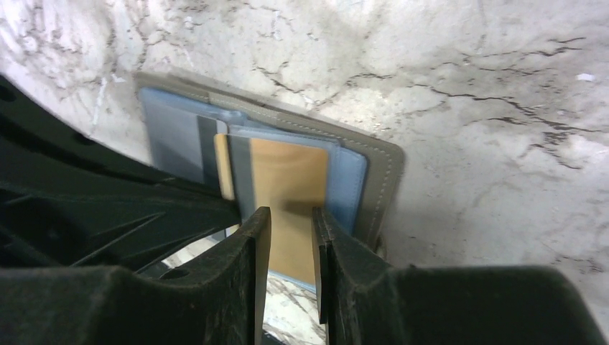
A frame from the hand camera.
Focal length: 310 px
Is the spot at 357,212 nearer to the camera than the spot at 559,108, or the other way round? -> The spot at 559,108
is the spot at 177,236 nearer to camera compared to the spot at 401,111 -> Nope
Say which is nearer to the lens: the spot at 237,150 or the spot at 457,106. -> The spot at 457,106
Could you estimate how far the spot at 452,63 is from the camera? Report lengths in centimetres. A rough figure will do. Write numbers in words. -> Ten centimetres
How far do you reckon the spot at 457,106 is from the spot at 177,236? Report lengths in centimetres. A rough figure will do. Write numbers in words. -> Fourteen centimetres
